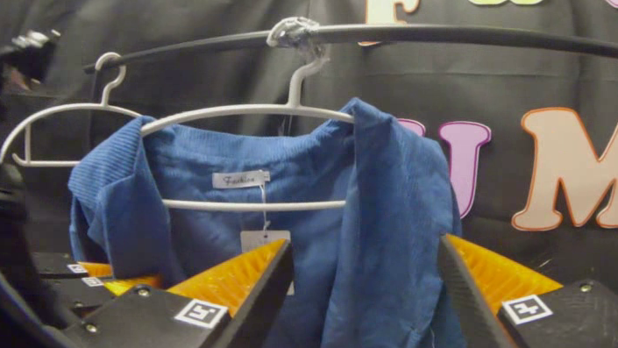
sensor-to-point at (223,25) distance:
712 millimetres
the point at (274,3) vs the garment at (362,242) depth delta:
550 millimetres
shallower of the point at (392,219) and the point at (434,28):
The point at (434,28)
est. distance the point at (434,28) to the garment at (362,242):
233 millimetres
